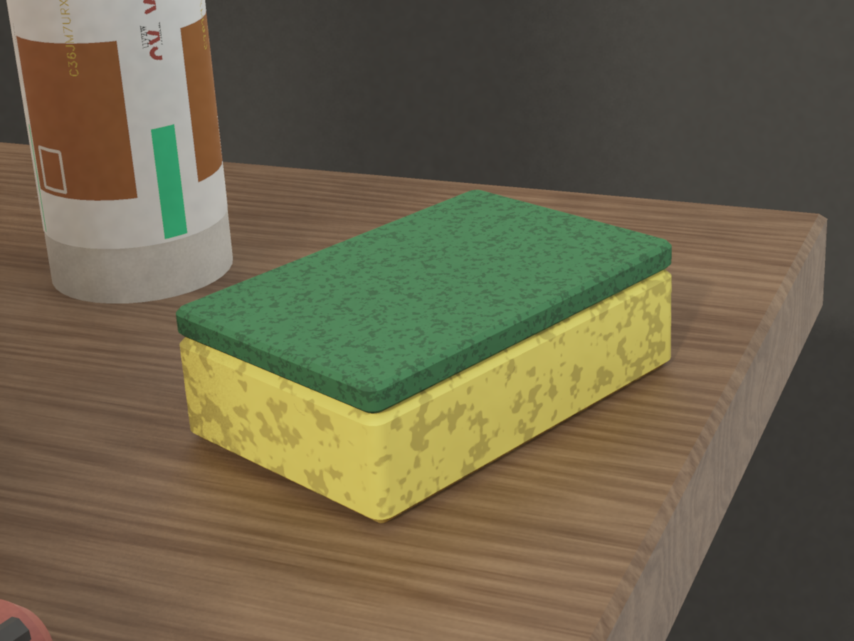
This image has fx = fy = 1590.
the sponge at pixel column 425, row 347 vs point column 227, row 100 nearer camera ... the sponge at pixel column 425, row 347
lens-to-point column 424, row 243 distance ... 13.8 inches
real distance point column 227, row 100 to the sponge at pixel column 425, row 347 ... 20.6 inches
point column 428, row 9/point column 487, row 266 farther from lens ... point column 428, row 9
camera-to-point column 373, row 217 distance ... 17.9 inches
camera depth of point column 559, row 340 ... 12.7 inches
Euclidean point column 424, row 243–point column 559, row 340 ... 1.8 inches
